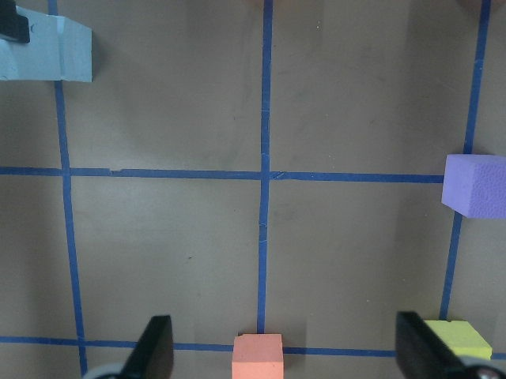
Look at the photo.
Relative to my fingertips, how far to the side is the block at (257, 357)? No need to be exact.
Answer: 10mm left
Measure how far the block at (257, 357) sits above or below the gripper's centerline in the wrist view.
1) 173mm down
2) 173mm up
Answer: 1
how far till the fingertips are even with the block at (257, 357)
1) 486mm
2) 1669mm
3) 900mm
4) 262mm
Answer: 4
